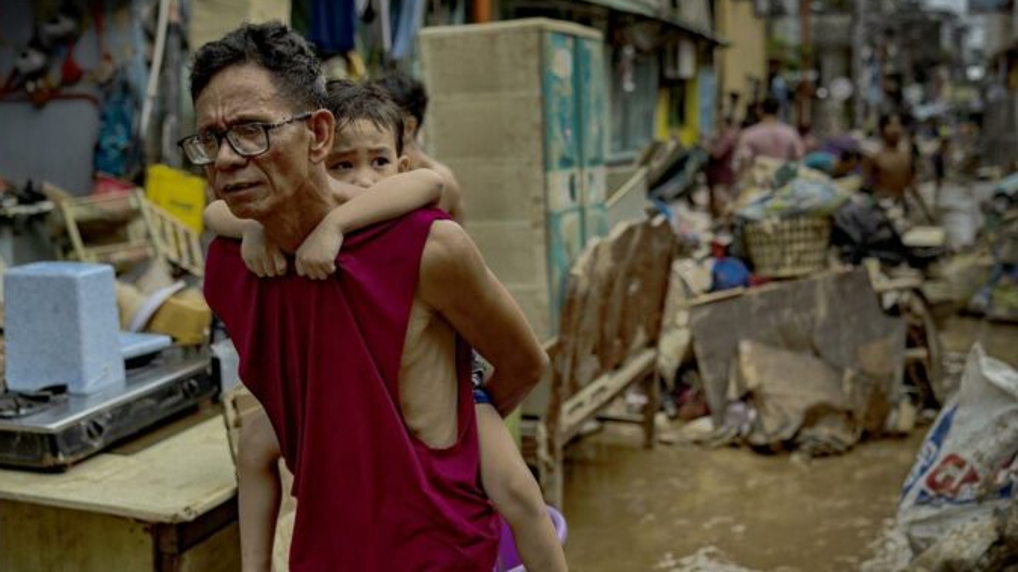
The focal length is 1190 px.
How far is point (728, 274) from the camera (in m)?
8.01
